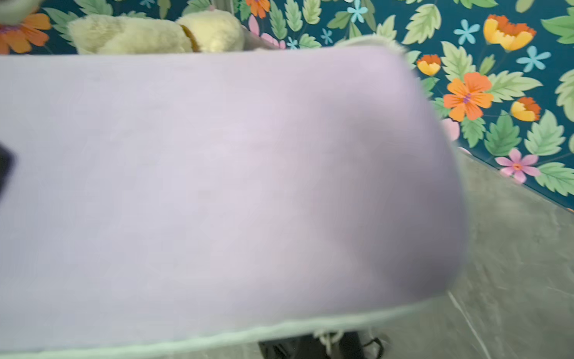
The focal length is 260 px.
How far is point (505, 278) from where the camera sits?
0.965 ft

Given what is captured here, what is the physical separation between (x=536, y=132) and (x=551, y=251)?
15.4cm

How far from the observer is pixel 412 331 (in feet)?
0.88

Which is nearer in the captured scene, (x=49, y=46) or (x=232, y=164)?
(x=232, y=164)

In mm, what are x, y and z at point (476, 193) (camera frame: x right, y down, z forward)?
(292, 21, 365)

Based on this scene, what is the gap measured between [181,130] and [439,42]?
40.4 centimetres

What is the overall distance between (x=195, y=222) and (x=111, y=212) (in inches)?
1.05

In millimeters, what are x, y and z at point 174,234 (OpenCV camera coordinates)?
(-34, 15, 88)

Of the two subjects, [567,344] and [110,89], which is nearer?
[110,89]

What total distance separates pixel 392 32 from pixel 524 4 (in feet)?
0.56

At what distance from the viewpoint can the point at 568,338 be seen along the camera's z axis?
0.26 m

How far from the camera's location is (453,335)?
264 mm

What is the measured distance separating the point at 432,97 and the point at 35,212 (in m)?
0.47

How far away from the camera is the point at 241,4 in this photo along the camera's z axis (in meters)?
0.59

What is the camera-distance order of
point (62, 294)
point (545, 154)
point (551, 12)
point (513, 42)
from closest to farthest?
point (62, 294) → point (551, 12) → point (513, 42) → point (545, 154)

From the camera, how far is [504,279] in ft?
0.96

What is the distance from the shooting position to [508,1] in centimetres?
27.1

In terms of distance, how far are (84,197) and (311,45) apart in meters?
0.51

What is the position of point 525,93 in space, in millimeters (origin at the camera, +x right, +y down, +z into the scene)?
(329, -110, 308)

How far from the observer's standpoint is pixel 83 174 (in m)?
0.10

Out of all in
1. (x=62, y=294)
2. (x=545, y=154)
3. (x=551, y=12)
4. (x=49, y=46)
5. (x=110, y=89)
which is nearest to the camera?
(x=62, y=294)

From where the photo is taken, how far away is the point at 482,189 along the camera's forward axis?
37.1 centimetres

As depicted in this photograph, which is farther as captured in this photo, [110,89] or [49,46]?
[49,46]
